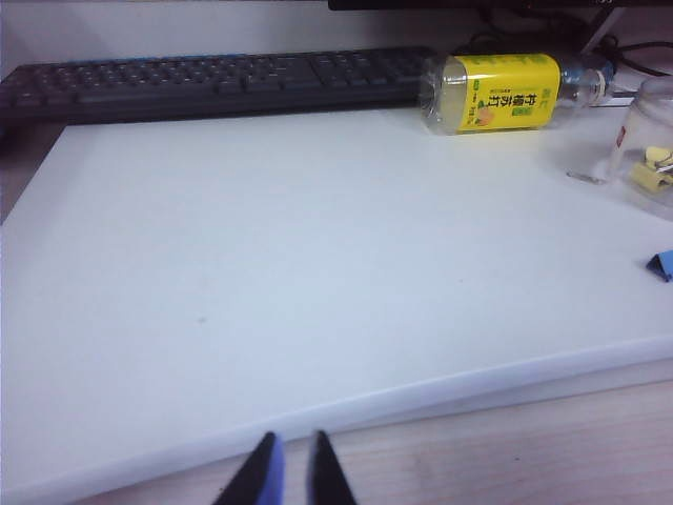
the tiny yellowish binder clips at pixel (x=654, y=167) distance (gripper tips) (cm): 34.0
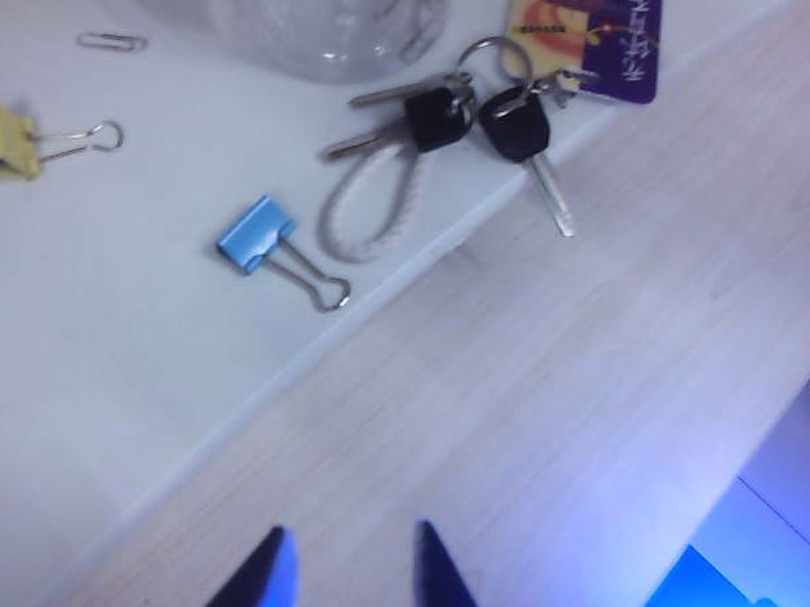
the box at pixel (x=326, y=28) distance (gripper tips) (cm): 22.5
